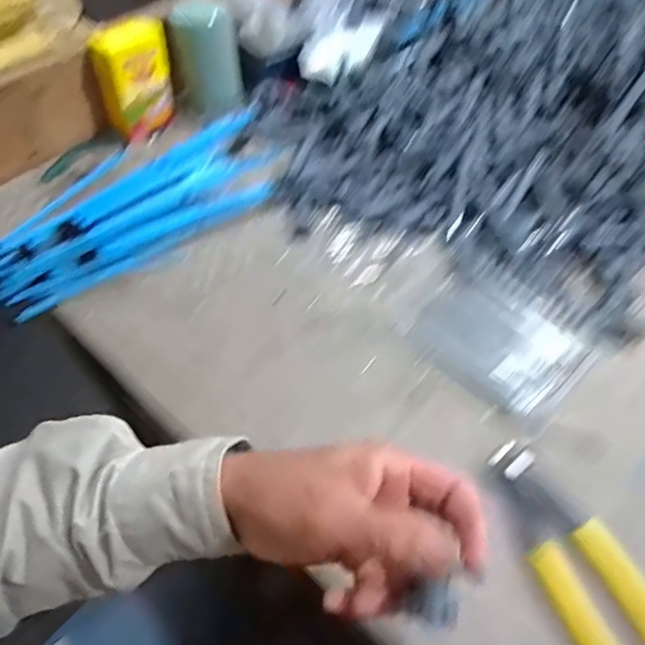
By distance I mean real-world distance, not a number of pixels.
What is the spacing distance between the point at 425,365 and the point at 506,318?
85mm

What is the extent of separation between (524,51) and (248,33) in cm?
30.6

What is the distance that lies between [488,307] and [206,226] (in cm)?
26.9

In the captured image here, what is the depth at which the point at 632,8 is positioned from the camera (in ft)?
1.75

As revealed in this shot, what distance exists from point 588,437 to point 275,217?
32.9 cm

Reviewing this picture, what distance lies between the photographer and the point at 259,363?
441mm

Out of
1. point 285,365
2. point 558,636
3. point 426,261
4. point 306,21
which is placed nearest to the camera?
point 558,636

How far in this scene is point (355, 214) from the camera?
52.6 cm

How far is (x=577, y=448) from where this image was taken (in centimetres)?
37.9

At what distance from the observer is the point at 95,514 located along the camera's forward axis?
26.2cm

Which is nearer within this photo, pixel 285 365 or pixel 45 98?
pixel 285 365

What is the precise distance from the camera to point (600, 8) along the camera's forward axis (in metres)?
0.55

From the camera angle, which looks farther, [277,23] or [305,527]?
[277,23]

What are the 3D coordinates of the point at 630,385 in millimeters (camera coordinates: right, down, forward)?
(232, 48, 415)

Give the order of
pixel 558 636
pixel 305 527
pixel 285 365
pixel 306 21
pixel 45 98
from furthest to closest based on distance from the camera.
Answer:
1. pixel 306 21
2. pixel 45 98
3. pixel 285 365
4. pixel 558 636
5. pixel 305 527

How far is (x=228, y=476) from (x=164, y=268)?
0.28 meters

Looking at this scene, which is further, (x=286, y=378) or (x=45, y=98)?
(x=45, y=98)

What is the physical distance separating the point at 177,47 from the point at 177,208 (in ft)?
0.66

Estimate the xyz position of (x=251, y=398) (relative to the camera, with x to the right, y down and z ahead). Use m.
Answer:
(-0.056, 0.059, 0.420)

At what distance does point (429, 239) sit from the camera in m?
0.51

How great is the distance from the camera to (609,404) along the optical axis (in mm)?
403

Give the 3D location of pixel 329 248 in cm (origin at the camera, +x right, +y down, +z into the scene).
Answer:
(0.6, -6.9, 51.1)

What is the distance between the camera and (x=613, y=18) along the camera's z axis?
53.7cm
